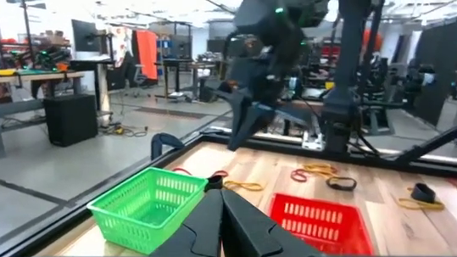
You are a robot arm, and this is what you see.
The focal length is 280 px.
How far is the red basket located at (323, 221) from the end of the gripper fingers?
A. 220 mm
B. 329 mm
B
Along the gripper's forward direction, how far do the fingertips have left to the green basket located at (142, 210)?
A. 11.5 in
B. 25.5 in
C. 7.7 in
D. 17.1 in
A
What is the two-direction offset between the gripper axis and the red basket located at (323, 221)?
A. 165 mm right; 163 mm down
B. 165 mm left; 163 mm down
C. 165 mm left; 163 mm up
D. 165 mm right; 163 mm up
A
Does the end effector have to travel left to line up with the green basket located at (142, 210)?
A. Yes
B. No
A
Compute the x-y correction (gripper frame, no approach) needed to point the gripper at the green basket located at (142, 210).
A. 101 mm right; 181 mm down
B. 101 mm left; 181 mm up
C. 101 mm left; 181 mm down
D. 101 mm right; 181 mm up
C
